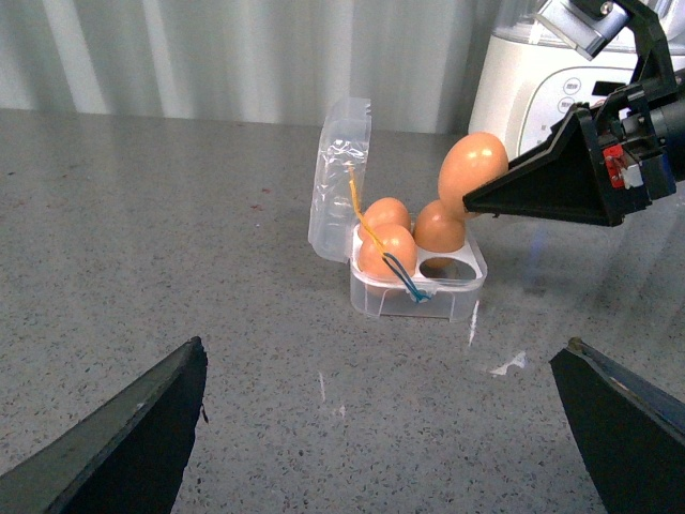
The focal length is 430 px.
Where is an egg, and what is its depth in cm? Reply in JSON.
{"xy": [476, 160], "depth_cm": 27.1}
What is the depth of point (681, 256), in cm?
41.6
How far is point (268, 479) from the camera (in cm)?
21.0
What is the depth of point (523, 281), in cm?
36.7
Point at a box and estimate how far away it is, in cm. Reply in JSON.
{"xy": [453, 288], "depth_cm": 29.9}
